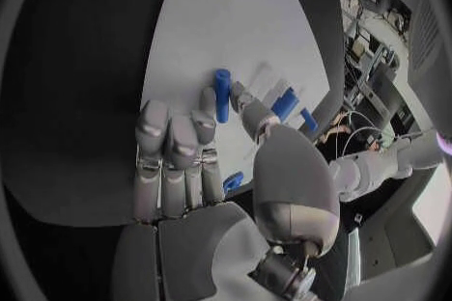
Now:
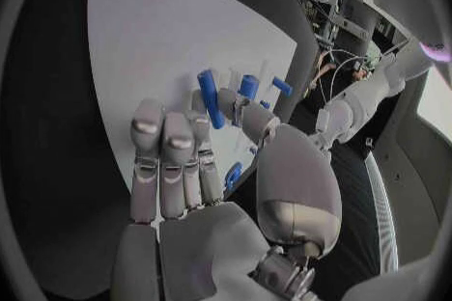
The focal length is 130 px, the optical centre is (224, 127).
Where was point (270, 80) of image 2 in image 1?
[300, 109]
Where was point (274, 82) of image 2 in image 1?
[303, 112]
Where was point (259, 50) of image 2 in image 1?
[303, 74]
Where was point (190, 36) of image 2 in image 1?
[264, 20]
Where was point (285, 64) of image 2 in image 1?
[314, 101]
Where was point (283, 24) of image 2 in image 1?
[326, 64]
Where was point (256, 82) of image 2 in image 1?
[297, 99]
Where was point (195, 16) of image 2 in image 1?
[274, 6]
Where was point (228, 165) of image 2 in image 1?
[230, 171]
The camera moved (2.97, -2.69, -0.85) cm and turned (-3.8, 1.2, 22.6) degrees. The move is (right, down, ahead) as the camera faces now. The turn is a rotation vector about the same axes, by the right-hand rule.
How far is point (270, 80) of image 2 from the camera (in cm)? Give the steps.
Match in image 1: (300, 109)
Lens distortion: too large to triangulate
Depth ≈ 25.4 cm
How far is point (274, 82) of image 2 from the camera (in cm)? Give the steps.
Match in image 1: (303, 112)
Lens distortion: too large to triangulate
Depth ≈ 25.2 cm
